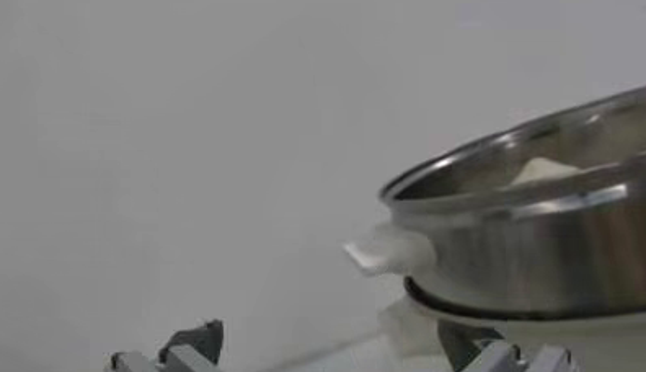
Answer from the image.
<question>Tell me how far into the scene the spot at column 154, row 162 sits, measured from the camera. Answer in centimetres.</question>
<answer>The spot at column 154, row 162 sits about 65.9cm away.</answer>
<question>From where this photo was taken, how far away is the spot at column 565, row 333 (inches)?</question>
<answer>11.0in from the camera.</answer>
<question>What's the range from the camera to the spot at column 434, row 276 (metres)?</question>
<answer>The depth is 0.340m.</answer>
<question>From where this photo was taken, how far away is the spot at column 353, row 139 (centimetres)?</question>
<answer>I'd estimate 69.1cm.</answer>
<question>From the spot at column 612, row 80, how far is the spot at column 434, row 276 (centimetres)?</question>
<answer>About 53.1cm apart.</answer>
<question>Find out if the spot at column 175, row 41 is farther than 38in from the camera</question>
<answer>no</answer>
